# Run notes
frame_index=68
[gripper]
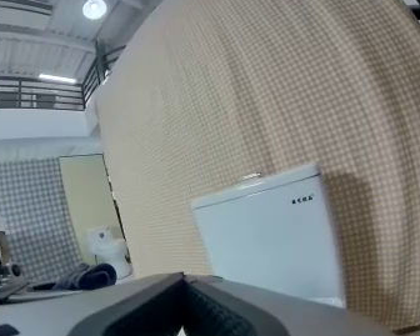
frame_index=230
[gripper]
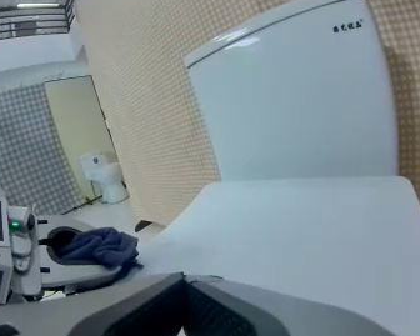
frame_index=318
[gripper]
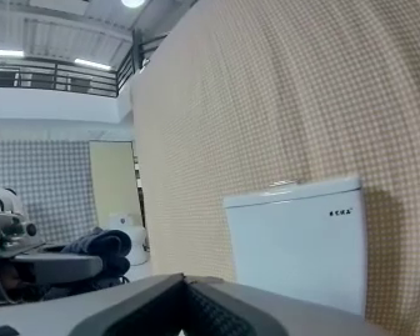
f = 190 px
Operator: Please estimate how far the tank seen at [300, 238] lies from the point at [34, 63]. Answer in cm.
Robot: 540
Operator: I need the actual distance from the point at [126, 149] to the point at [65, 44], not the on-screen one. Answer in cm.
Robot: 455
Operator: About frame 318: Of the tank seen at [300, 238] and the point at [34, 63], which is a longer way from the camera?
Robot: point at [34, 63]
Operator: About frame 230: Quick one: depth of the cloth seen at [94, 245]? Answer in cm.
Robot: 18
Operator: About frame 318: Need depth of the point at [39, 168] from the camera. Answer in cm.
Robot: 197
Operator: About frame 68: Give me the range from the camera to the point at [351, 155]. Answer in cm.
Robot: 50
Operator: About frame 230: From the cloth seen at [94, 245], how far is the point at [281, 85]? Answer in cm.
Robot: 36
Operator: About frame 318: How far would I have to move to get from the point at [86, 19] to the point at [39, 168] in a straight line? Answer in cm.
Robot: 477
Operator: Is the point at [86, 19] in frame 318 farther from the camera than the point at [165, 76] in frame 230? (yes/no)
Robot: yes
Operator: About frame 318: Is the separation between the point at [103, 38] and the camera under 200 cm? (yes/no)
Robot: no
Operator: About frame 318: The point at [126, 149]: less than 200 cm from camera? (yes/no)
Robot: no
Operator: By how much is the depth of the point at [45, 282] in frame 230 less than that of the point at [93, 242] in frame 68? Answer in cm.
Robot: 198
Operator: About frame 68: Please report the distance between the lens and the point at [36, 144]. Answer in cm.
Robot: 272
